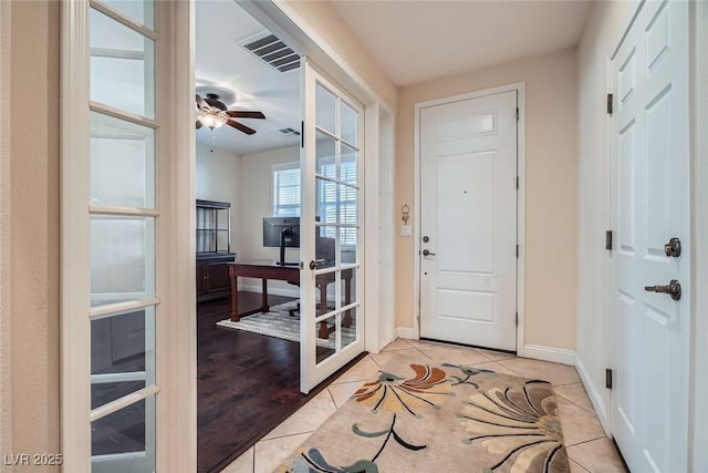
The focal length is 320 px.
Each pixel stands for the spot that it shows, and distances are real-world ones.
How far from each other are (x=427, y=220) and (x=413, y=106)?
3.97 ft

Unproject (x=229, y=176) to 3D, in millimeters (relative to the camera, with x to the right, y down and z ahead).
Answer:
(-2403, -1154, 6133)

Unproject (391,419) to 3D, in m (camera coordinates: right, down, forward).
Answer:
(0.22, 1.08, 1.88)

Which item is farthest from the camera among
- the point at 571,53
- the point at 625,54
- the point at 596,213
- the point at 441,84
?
the point at 441,84

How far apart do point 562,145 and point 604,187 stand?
3.34 feet

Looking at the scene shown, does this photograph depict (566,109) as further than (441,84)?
No

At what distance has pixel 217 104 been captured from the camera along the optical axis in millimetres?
3383

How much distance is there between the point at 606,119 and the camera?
184 cm

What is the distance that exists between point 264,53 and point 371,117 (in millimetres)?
1092

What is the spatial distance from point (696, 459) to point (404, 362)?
1.92 m

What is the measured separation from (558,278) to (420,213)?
134cm

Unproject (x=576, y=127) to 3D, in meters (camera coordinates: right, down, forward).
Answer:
(1.85, -0.90, 2.64)

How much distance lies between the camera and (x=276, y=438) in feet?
5.65

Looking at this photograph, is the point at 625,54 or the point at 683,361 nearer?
the point at 683,361

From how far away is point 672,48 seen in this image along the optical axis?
3.66 ft

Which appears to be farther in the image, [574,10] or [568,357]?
[568,357]

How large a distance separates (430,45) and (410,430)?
2.85 metres

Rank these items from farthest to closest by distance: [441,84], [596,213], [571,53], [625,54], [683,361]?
[441,84], [571,53], [596,213], [625,54], [683,361]

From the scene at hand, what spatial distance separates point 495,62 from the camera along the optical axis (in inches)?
115

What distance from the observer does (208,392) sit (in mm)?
2221

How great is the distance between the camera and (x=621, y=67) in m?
1.65

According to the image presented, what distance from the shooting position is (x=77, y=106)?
946 millimetres

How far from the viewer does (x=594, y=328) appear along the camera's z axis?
209 cm
